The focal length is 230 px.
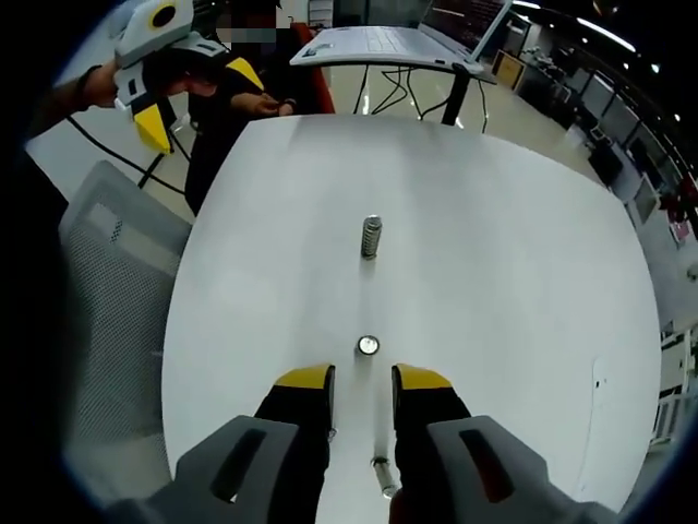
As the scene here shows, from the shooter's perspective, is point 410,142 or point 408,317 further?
point 410,142

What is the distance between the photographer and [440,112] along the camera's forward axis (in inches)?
71.15

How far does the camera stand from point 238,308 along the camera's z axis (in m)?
0.207

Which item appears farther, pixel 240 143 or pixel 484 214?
pixel 240 143

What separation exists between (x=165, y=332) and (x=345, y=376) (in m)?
0.233

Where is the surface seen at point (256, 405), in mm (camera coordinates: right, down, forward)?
(-93, 127, 169)

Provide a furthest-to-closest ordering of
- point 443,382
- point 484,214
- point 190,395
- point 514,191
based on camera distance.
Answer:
1. point 514,191
2. point 484,214
3. point 190,395
4. point 443,382

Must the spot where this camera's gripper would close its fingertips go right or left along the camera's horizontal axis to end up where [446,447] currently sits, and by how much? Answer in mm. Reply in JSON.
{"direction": "right", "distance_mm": 20}

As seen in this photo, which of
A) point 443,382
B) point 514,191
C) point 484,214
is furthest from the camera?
point 514,191

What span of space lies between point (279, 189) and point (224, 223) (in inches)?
3.28

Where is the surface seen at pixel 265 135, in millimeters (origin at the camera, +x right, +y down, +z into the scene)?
(-158, -223, 326)

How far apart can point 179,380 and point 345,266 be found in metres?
0.224

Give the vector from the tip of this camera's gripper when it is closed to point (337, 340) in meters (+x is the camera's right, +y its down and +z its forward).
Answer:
(-0.022, 0.004, 0.075)

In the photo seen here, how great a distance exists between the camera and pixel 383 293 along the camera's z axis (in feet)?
0.725

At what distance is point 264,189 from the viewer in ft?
0.894

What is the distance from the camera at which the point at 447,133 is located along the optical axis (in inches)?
13.76

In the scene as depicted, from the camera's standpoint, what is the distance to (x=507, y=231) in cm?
26.2

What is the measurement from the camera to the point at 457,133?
0.354m

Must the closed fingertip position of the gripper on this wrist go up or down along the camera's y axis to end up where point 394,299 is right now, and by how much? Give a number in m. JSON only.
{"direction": "up", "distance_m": 0.030}

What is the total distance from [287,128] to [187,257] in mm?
267

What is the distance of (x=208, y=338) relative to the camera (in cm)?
19.1

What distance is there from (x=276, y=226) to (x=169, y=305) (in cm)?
17.7

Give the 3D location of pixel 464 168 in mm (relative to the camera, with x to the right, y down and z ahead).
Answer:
(164, -152, 308)

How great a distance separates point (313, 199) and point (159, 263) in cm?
21.8

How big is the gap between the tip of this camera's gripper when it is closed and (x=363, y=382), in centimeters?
7.2

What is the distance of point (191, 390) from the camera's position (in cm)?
16.6

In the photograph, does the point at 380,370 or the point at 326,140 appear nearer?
the point at 380,370
